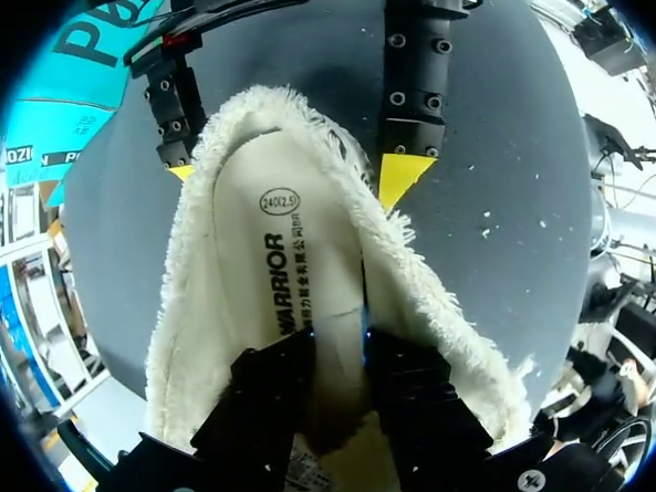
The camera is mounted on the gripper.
the spot at column 153, row 305 or the spot at column 412, row 210 nearer to camera
A. the spot at column 153, row 305
B. the spot at column 412, row 210
B.
How far away does the spot at column 498, row 122 sit from the point where this was shot?
A. 20 cm
B. 4 cm
C. 9 cm
D. 2 cm
C.
Checking: how far is the spot at column 263, row 176 from my camera right now?
A. 19 cm
B. 73 cm
C. 37 cm
D. 9 cm
D.
Between the spot at column 387, row 144 and the spot at column 272, row 304, which is further from where the shot was taken?
A. the spot at column 387, row 144
B. the spot at column 272, row 304
B.
Estimate the distance between the camera and the spot at column 430, row 139.
A. 2 cm
B. 14 cm
C. 3 cm
D. 7 cm
D.
If you stretched a string from the spot at column 272, row 304 straight to the spot at column 498, row 122, how long would it be?
A. 23 cm
B. 16 cm
B.
